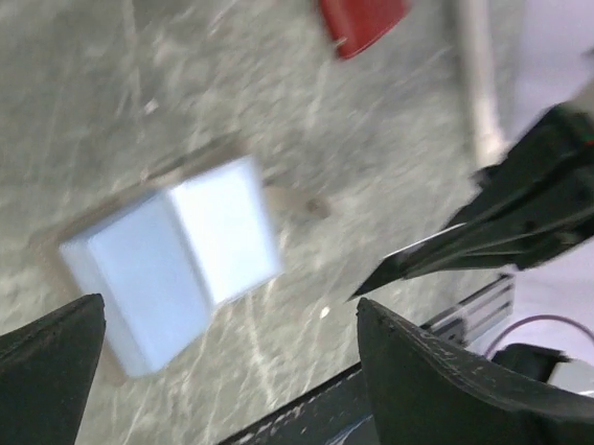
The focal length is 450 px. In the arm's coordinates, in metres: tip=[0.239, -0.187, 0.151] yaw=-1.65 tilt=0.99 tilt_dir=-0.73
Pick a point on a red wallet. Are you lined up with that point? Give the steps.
Red wallet: at (361, 20)
Spot straight below the gripper: (81, 257)
Error right in the picture ≈ 0.228 m
Error up in the picture ≈ 0.167 m
Picture right, in the arm's axes = (cos(yaw), sin(yaw)) = (cos(-1.65), sin(-1.65)) = (-0.079, -0.997)
Picture up, in the arm's axes = (-sin(yaw), cos(yaw)) = (0.997, -0.079)
Move = error right × picture right + error up × picture up = 0.228 × (-0.079, -0.997) + 0.167 × (0.997, -0.079) = (0.148, -0.241) m
New position = tip + move = (0.239, -0.187) + (0.148, -0.241) = (0.387, -0.428) m
Length of the move = √(0.148² + (-0.241)²) = 0.283 m
Lined up (within 0.02 m)? 0.283 ≥ 0.02, so no
